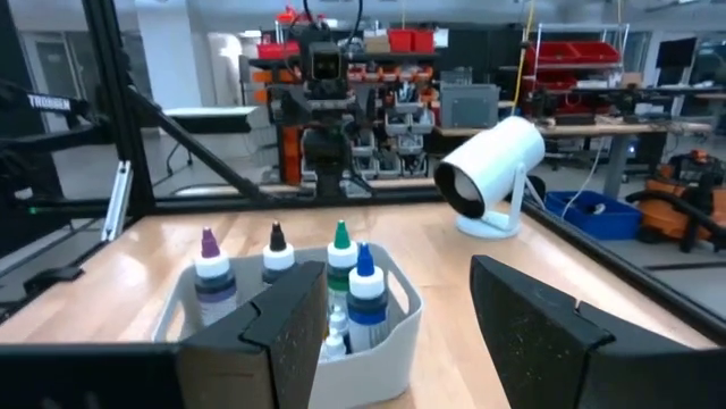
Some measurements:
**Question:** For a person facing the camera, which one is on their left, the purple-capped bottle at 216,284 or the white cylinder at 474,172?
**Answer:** the white cylinder

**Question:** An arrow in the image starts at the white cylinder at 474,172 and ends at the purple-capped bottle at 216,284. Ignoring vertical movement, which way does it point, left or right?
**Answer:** left

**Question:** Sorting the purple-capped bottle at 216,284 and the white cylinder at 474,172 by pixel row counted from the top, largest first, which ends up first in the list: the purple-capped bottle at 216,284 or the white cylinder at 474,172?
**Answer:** the purple-capped bottle

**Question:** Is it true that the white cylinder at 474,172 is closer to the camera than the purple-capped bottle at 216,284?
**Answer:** no

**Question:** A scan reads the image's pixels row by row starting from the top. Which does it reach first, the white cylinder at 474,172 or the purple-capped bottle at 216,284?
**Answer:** the white cylinder

